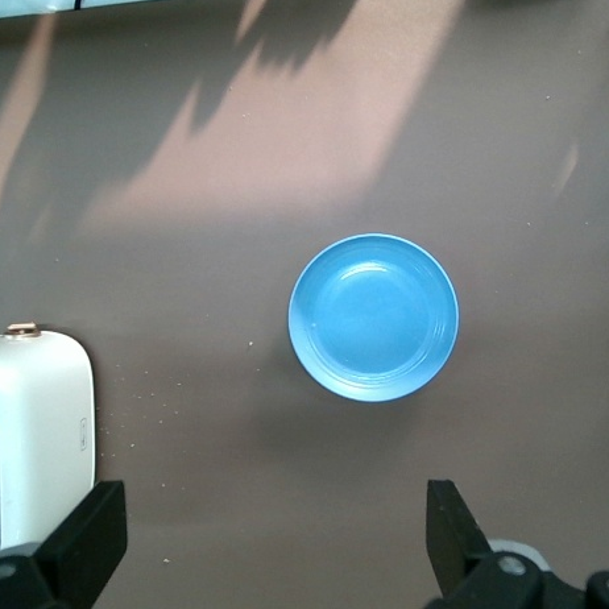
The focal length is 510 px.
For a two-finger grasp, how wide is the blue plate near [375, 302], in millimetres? 199 mm
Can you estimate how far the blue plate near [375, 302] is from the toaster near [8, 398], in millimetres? 397 mm
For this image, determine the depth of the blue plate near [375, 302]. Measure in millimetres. 616 mm
